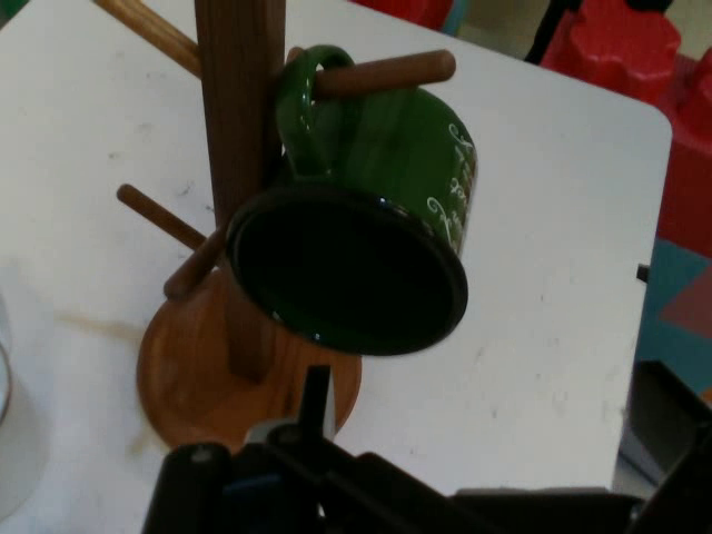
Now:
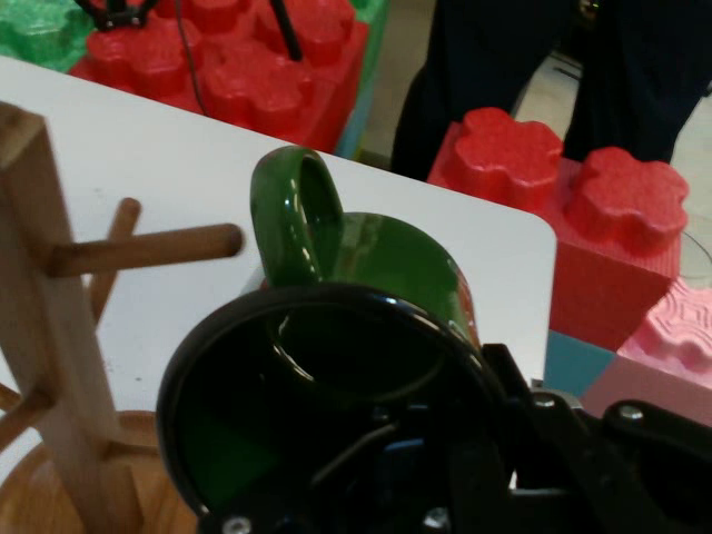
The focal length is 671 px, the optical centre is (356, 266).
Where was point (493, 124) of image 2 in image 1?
[610, 13]
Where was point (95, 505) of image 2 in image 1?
[248, 326]
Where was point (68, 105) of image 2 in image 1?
out of view
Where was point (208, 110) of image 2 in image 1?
out of view
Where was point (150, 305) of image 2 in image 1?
hidden
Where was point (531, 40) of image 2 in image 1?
out of view
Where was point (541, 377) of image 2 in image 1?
[644, 262]
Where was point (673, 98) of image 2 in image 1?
out of view
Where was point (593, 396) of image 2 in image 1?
[679, 301]
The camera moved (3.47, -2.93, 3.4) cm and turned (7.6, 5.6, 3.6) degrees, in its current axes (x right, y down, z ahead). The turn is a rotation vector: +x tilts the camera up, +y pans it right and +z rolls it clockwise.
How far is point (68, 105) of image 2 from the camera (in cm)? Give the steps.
Same point in image 1: out of view, so can't triangulate
Depth by eye ≈ 65.2 cm
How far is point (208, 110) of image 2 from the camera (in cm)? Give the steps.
Same point in image 1: out of view, so can't triangulate
Depth by eye ≈ 81.0 cm
